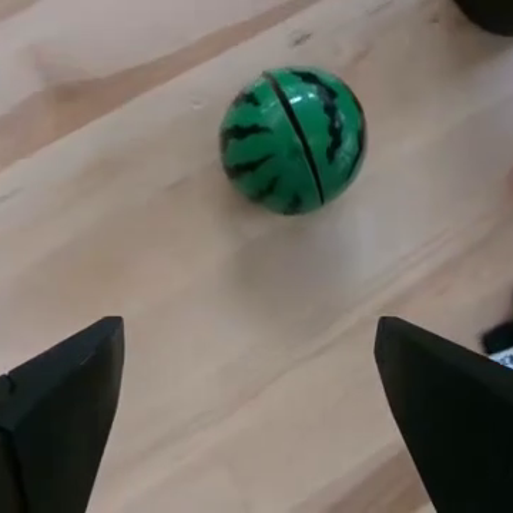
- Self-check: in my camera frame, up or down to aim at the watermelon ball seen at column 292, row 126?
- Up
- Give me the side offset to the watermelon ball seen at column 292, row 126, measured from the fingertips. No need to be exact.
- Right 17 millimeters
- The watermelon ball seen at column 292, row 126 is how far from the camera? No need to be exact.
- 172 millimeters
